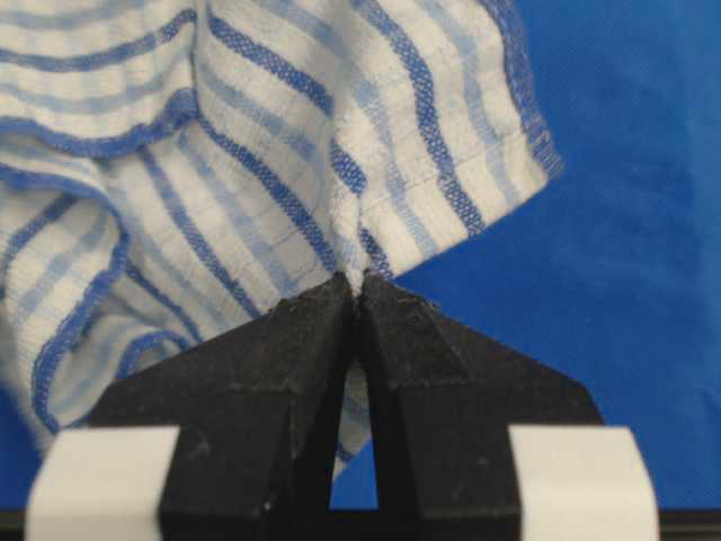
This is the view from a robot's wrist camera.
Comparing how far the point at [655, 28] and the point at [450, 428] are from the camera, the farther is the point at [655, 28].
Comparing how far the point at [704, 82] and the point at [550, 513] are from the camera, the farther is the point at [704, 82].
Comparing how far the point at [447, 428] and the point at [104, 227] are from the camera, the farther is the point at [104, 227].
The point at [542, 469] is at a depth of 7.3 centimetres.
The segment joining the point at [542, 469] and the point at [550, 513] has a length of 0.5 centimetres.
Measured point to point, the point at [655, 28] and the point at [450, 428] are 19.5 centimetres apart.
